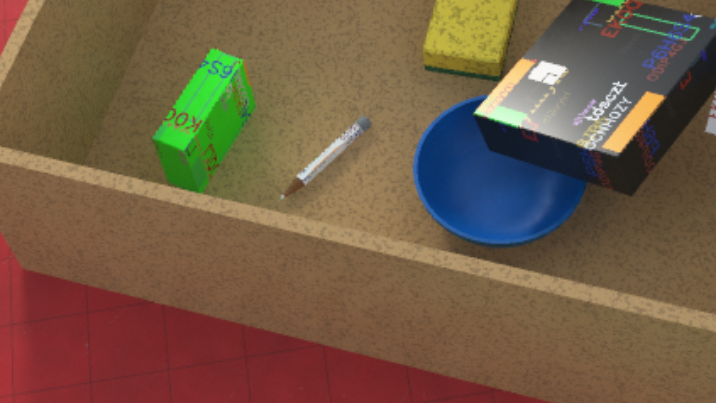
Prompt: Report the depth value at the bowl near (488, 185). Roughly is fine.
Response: 115 cm.

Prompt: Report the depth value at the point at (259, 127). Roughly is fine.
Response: 120 cm.

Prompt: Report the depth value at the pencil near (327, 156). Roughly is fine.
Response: 117 cm.

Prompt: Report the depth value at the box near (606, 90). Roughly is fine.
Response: 106 cm.

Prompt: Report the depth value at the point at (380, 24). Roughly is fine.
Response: 124 cm.

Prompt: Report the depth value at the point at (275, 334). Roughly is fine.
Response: 111 cm.

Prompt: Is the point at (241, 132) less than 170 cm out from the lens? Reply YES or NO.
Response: YES.

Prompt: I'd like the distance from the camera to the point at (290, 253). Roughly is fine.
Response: 98 cm.

